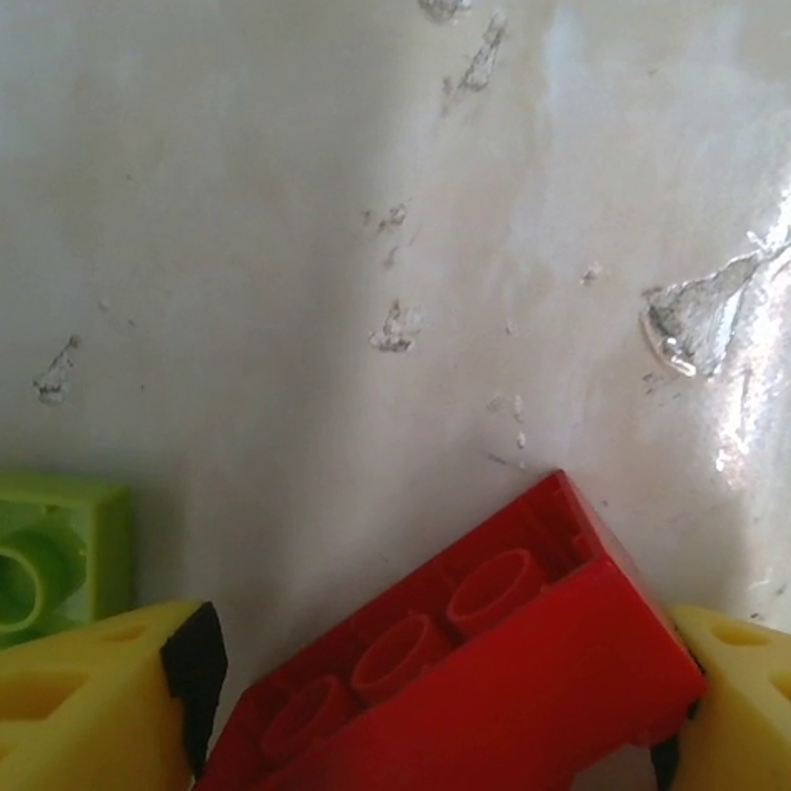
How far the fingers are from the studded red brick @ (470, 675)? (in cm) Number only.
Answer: 2.8
